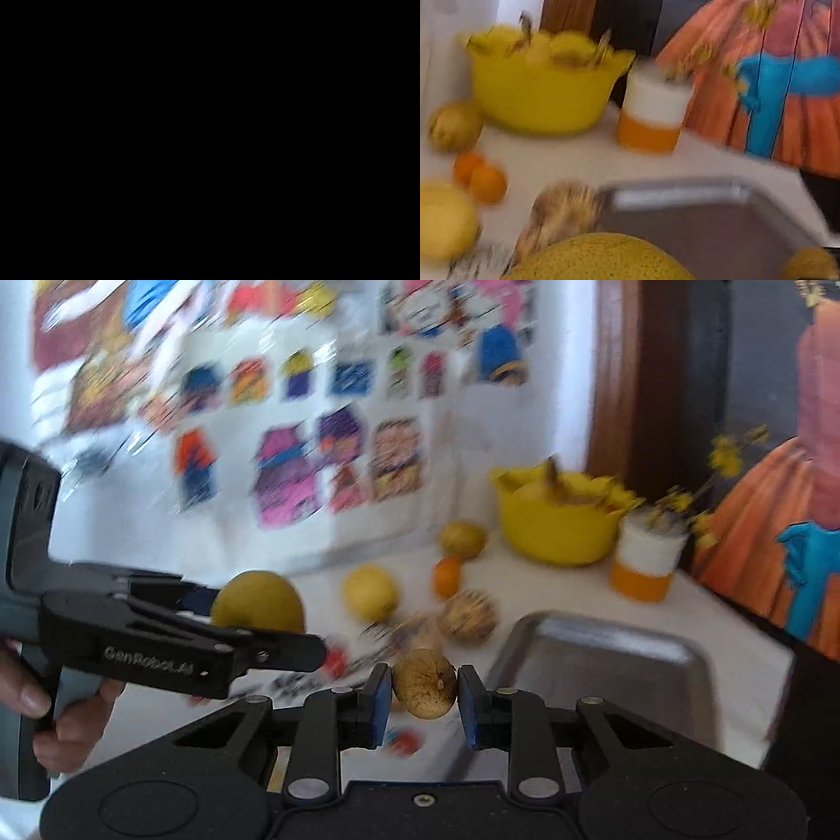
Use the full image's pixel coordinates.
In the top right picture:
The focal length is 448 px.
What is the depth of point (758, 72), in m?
0.818
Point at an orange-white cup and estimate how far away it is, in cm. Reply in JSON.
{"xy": [655, 114], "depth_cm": 51.0}
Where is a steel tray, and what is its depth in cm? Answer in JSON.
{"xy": [714, 225], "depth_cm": 41.6}
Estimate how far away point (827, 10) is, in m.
0.739
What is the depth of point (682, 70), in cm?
49.0
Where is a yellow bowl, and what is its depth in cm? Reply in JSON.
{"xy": [543, 93], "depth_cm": 46.6}
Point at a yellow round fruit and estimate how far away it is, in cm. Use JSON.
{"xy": [434, 219], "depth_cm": 27.7}
